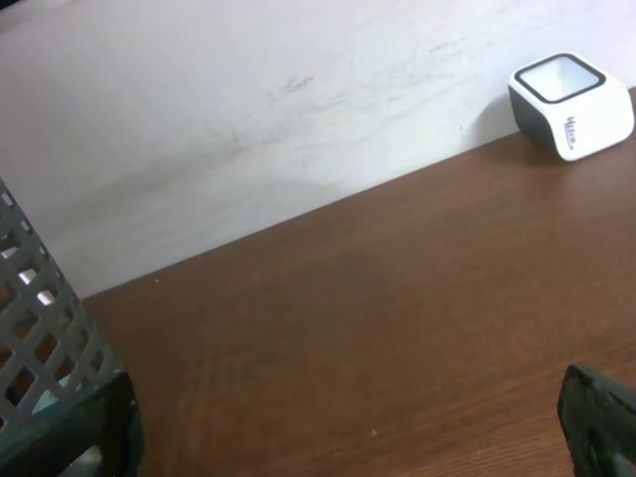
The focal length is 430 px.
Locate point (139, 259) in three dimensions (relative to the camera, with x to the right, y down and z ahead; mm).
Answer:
(-279, 32, 699)

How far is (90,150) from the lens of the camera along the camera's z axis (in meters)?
0.619

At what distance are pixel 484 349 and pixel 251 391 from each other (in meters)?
0.198

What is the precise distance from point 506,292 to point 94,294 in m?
0.649

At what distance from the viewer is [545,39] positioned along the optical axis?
1.734 feet

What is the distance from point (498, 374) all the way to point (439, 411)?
0.159 feet

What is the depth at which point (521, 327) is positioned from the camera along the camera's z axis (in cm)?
30.7

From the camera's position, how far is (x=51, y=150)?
24.44 inches

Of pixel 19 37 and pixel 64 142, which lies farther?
pixel 64 142

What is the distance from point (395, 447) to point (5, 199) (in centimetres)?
34.1

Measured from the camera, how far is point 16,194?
0.652 m

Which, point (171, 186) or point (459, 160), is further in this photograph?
point (171, 186)

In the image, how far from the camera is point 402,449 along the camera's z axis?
0.269m

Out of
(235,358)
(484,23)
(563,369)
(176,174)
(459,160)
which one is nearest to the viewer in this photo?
(563,369)

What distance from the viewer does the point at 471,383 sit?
287 millimetres

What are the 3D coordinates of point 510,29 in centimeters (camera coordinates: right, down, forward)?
(24.4, -26.5, 52.5)

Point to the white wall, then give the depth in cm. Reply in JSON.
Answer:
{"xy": [259, 94], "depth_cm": 57.5}

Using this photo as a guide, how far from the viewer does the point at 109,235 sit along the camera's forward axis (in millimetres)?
681
